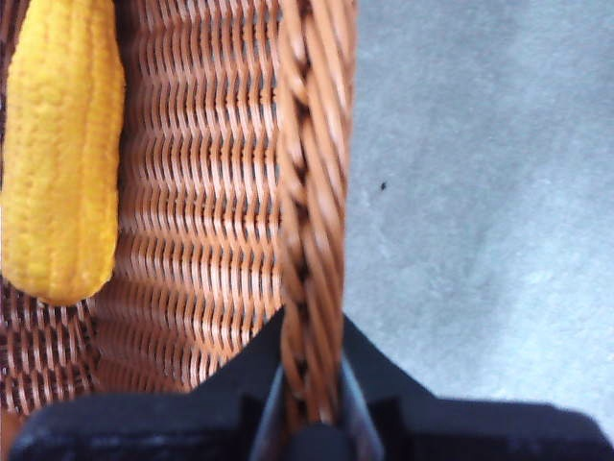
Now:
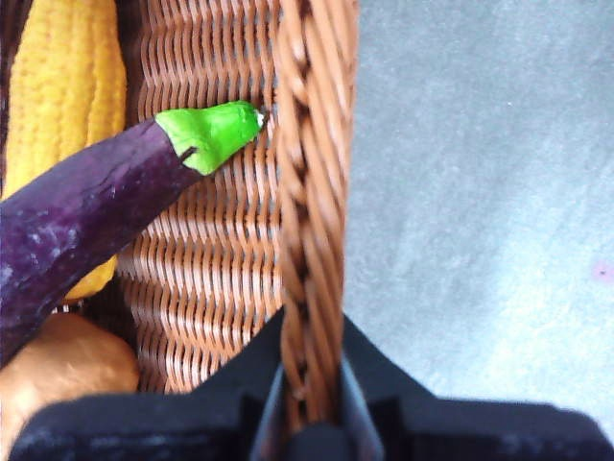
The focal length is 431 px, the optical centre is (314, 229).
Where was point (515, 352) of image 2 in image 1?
[588, 375]
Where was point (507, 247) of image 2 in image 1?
[593, 266]
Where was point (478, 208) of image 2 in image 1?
[566, 224]
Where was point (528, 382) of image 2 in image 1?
[597, 406]
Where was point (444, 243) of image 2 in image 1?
[526, 257]
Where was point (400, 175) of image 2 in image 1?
[487, 183]
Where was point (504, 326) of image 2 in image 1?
[579, 346]
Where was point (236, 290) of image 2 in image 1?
moved
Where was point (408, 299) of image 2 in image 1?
[481, 311]
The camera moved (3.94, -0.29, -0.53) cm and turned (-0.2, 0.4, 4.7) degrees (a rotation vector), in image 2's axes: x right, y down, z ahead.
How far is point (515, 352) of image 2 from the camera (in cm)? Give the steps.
Match in image 1: (588, 375)
Lens distortion: small
Corrected for the turn = (588, 375) rotated by (0.2, -0.4, -4.7) degrees = (594, 350)
Shift in x = 594 − 515 = 79 px
Pixels from centre = 594 − 314 = 280 px
Depth = (focal length × move right − pixels from centre × move ahead) ÷ shift = (431 × 3.94 − 280 × (-0.53)) ÷ 79 = (1698.14 − (-148.4)) ÷ 79 = 1846.54 ÷ 79 = 23.4 cm
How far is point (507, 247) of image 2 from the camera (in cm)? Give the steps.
Match in image 1: (593, 266)
Lens distortion: small
Corrected for the turn = (593, 266) rotated by (0.2, -0.4, -4.7) degrees = (591, 242)
Shift in x = 591 − 507 = 84 px
Pixels from centre = 591 − 314 = 277 px
Depth = (focal length × move right − pixels from centre × move ahead) ÷ shift = (431 × 3.94 − 277 × (-0.53)) ÷ 84 = (1698.14 − (-146.81)) ÷ 84 = 1844.95 ÷ 84 = 22.0 cm
